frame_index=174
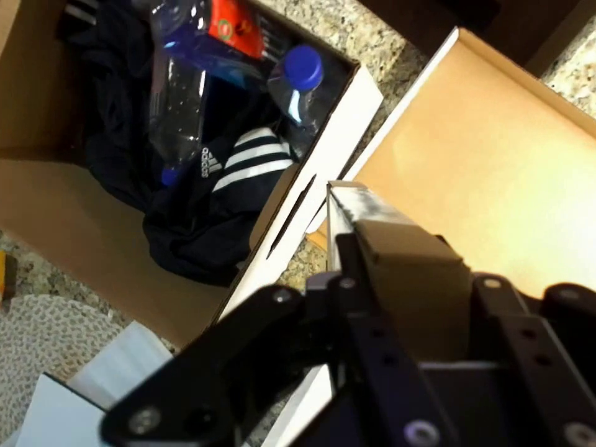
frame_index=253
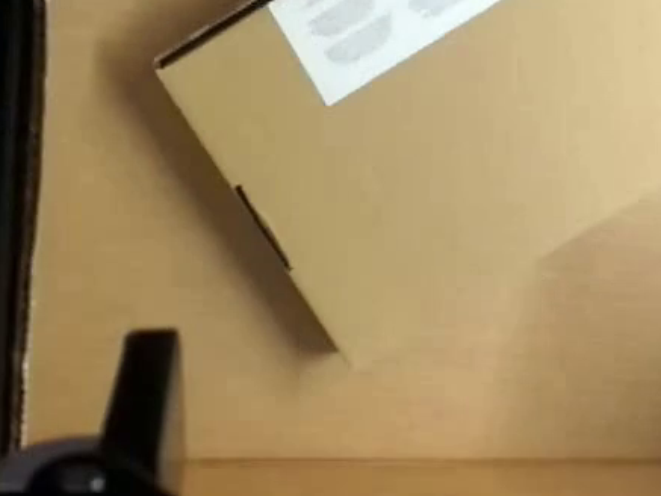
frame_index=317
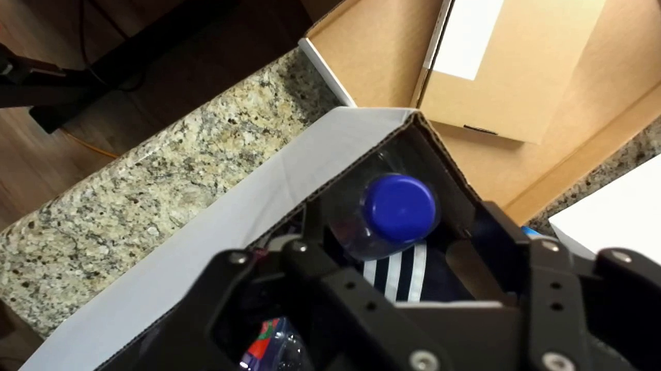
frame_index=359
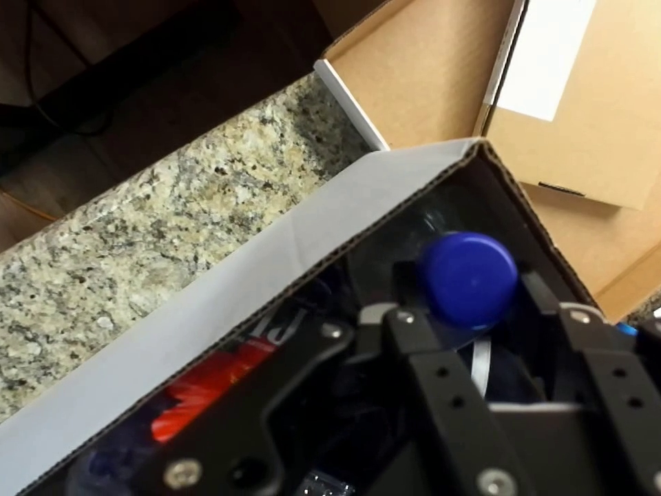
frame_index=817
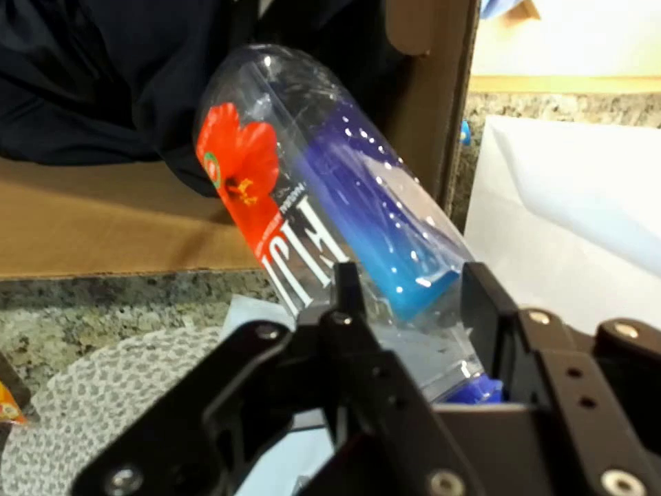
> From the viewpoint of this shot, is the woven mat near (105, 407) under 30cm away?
no
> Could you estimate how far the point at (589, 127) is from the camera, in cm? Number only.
47.6
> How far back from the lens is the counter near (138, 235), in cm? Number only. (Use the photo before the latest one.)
41.1
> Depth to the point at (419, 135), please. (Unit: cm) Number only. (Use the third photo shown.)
18.5
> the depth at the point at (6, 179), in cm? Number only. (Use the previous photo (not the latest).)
120.0
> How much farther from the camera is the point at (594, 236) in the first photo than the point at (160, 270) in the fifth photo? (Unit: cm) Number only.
31.6
